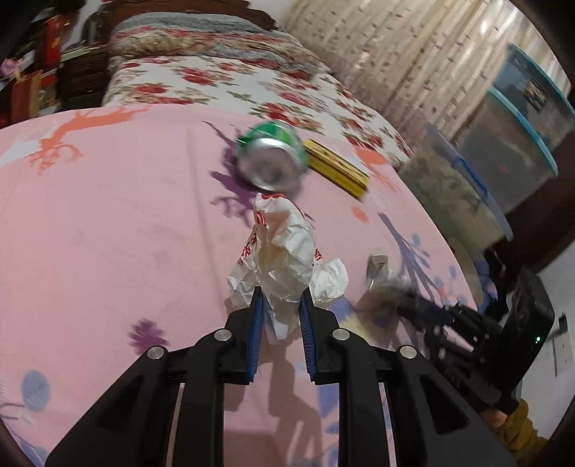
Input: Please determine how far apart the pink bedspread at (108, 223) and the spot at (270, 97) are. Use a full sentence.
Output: The straight-line distance between the pink bedspread at (108, 223) and the spot at (270, 97) is 0.770 meters.
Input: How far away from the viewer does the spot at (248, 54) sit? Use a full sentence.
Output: The photo places the spot at (248, 54) at a depth of 0.986 meters.
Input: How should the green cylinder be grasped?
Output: Grip its curved sides so it won't roll.
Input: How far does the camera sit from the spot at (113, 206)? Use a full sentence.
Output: Seen from the camera, the spot at (113, 206) lies at a depth of 0.157 meters.
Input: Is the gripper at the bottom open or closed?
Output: It is partly open, with a small gap between its fingertips.
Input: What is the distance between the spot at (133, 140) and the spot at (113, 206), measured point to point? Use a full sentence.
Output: From the spot at (133, 140) to the spot at (113, 206) it is 0.123 meters.
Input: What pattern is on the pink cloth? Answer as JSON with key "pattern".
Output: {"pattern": "floral"}
